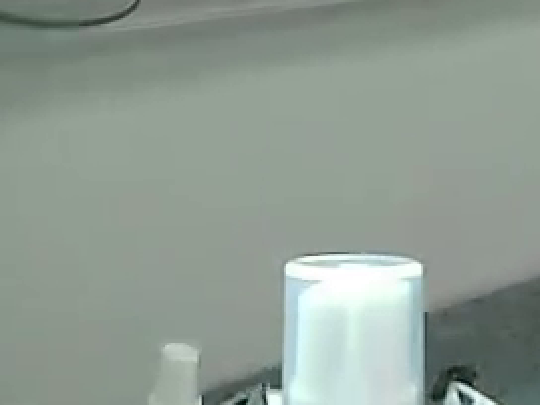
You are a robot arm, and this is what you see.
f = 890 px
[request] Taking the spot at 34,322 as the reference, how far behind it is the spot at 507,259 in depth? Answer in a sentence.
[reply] The spot at 507,259 is 18.3 centimeters farther back.
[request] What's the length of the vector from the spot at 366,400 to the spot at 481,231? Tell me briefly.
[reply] Somewhere around 53.8 centimeters.
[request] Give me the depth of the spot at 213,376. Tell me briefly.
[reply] Depth: 55.6 centimeters.
